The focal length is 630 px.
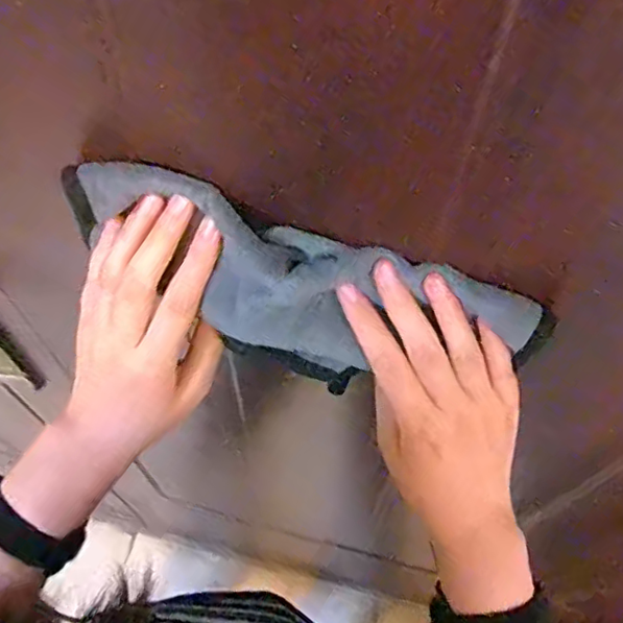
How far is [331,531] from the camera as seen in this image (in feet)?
5.345

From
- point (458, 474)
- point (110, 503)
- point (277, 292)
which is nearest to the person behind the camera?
point (277, 292)

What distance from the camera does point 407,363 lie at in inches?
13.86

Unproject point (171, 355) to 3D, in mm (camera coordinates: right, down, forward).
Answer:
(-82, 26, 370)

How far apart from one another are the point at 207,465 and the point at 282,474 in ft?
0.647

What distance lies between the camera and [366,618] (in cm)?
154.8

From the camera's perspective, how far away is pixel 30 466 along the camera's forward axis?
40.6 centimetres

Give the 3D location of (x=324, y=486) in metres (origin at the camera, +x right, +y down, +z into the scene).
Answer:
(0.034, 0.467, 1.656)

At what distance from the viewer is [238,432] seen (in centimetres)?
164.9

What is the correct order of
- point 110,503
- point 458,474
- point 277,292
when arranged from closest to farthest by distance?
point 277,292 < point 458,474 < point 110,503

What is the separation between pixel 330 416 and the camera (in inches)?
65.66

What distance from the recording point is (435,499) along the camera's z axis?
0.376 m

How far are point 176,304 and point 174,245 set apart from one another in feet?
0.109

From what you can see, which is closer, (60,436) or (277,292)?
(277,292)

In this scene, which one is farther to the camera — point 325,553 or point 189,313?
point 325,553

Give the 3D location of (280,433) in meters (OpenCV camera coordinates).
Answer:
(-0.082, 0.324, 1.655)

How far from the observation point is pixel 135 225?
13.64 inches

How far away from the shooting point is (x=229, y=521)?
1627 mm

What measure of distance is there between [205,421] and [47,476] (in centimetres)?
123.5

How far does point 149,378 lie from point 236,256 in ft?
0.312

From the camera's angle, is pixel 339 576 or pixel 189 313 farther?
pixel 339 576

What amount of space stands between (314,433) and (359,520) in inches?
10.04

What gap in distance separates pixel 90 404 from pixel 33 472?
0.202ft
